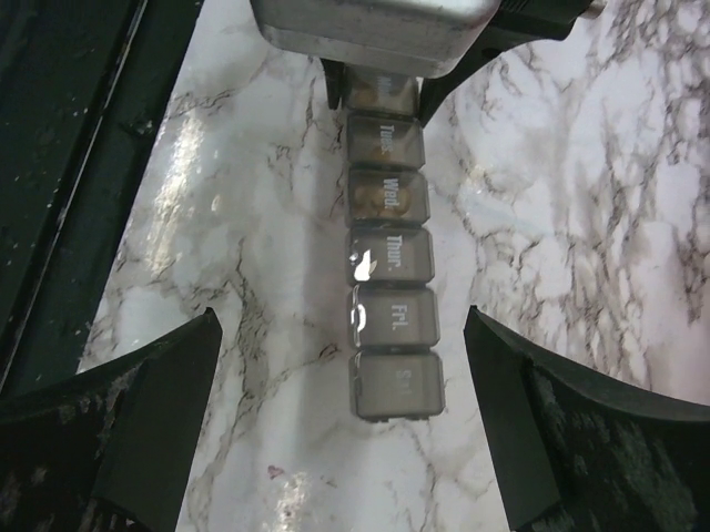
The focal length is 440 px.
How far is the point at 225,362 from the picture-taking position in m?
0.233

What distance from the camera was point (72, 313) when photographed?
0.223m

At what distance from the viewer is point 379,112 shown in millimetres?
216

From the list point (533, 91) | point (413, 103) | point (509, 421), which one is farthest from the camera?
point (533, 91)

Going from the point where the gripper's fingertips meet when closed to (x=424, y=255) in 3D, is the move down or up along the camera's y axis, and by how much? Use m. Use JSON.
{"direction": "up", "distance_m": 0.026}

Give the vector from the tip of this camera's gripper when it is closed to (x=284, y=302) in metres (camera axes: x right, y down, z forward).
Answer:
(-0.035, -0.001, 0.096)

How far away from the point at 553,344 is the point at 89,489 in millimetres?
269

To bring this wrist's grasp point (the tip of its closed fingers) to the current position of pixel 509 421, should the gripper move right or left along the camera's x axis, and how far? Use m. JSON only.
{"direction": "right", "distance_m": 0.044}

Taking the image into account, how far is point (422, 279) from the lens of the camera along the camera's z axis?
19.6 cm

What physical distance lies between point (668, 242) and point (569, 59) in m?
0.155

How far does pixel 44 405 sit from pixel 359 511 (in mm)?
202

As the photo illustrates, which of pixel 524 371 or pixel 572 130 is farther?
pixel 572 130

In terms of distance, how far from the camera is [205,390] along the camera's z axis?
0.448ft

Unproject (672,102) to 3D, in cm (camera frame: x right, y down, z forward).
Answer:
(25.0, -13.2, 34.1)

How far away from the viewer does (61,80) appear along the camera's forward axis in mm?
237

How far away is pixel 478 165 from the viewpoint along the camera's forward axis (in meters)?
0.290

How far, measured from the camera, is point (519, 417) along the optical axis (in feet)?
0.330

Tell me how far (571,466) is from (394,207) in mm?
143

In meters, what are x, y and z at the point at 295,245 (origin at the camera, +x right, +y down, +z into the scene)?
(-0.036, -0.013, 0.252)

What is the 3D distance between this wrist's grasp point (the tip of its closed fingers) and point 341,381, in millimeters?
106

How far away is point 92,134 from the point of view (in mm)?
242

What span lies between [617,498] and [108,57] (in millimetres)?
301

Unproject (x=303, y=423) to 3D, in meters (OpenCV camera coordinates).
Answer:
(-0.030, 0.085, 0.237)

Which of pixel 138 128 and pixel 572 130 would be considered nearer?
pixel 138 128

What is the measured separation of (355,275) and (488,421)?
3.45 inches

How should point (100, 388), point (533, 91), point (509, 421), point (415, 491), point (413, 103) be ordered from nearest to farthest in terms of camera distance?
point (100, 388) → point (509, 421) → point (413, 103) → point (415, 491) → point (533, 91)

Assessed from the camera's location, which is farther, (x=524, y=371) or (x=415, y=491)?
(x=415, y=491)
